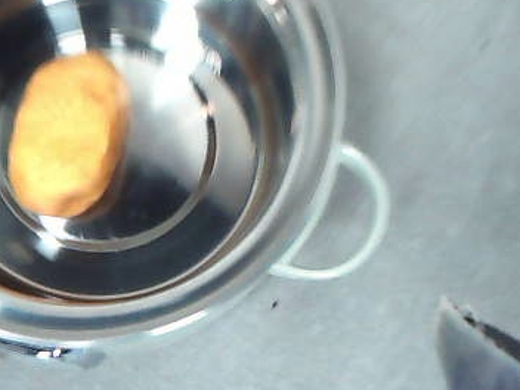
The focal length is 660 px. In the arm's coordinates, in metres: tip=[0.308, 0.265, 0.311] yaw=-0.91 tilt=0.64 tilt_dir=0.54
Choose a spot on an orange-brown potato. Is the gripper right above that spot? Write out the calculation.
Orange-brown potato: at (70, 133)
Going straight down, the gripper lands at: (171, 354)
Offset right in the picture ≈ -0.057 m
Offset up in the picture ≈ 0.103 m
Picture right, in the arm's axes = (cos(yaw), sin(yaw)) = (cos(-0.91), sin(-0.91)) = (0.614, -0.790)
Picture up, in the arm's axes = (-sin(yaw), cos(yaw)) = (0.790, 0.614)
Move = offset right · picture right + offset up · picture up = -0.057 · (0.614, -0.790) + 0.103 · (0.790, 0.614) = (0.046, 0.108) m
Target = tip + move = (0.308, 0.265) + (0.046, 0.108) = (0.354, 0.373) m
Distance to move = √(0.046² + 0.108²) = 0.117 m
Lined up (within 0.02 m)? 0.117 ≥ 0.02, so no
